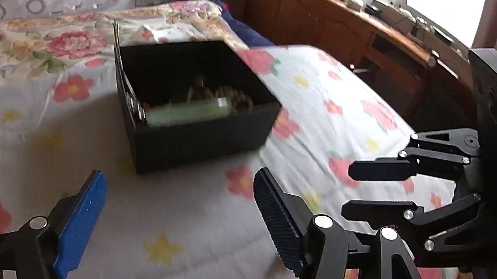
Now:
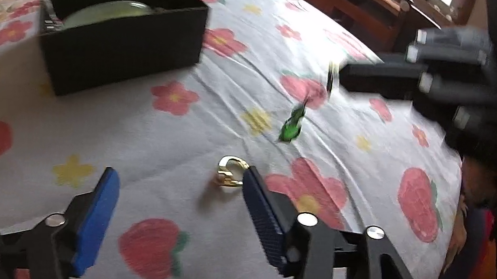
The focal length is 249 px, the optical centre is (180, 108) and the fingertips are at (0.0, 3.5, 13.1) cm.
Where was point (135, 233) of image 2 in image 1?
out of view
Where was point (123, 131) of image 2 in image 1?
[203, 213]
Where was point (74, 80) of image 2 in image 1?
[156, 162]
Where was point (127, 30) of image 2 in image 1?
[215, 127]
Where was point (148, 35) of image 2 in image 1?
[230, 130]
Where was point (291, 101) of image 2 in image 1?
[336, 183]
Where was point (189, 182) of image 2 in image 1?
[259, 257]
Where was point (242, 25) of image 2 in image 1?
[294, 102]
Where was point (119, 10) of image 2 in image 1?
[210, 110]
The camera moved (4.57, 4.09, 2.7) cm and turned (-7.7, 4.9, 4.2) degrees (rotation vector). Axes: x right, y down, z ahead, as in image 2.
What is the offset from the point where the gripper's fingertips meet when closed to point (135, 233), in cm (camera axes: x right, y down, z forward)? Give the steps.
In image 1: out of view, so can't triangulate
Depth by eye: about 11.8 cm
Right of the camera: about -2.4 cm
Down from the camera: about 6.6 cm
Offset = (right, down, depth) - fingertips = (-2.4, 6.6, 11.8) - (0.0, 3.5, 13.1) = (-2.4, 3.1, -1.3) cm
If I closed now, would that point be between the fingertips? no
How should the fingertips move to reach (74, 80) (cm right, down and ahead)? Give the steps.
In image 1: (156, 162)
Lens distortion: too large to triangulate
Depth by eye: about 17.3 cm
Right of the camera: about -7.9 cm
Down from the camera: about -2.1 cm
Offset = (right, down, depth) - fingertips = (-7.9, -2.1, 17.3) - (0.0, 3.5, 13.1) = (-7.9, -5.6, 4.2) cm
If I closed now, would that point be between the fingertips? no
